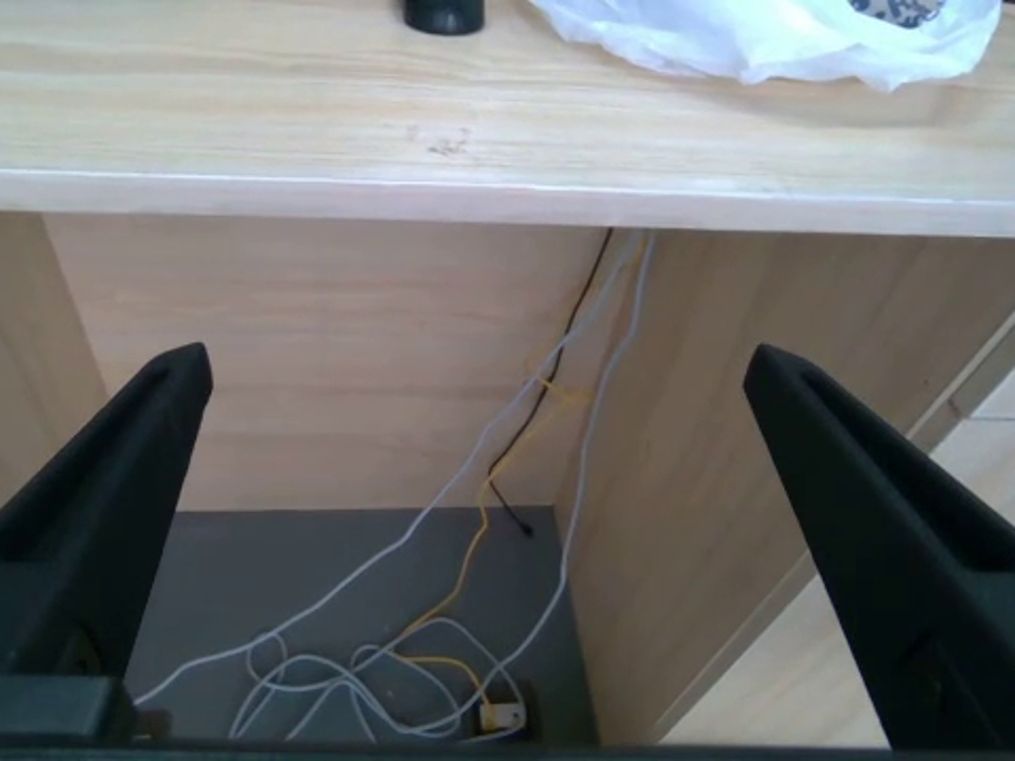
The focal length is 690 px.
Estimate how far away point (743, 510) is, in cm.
64.9
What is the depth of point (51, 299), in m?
0.818
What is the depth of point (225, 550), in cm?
116.2
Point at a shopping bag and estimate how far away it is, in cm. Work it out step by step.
Pixel: (751, 32)
Edge pixels: (597, 45), (988, 45)
Size in pixels = 988 − 597 = 391 px
True size ≈ 20.9 cm
Depth = focal length × true size / size in pixels = 690 × 20.9 / 391 = 36.9 cm
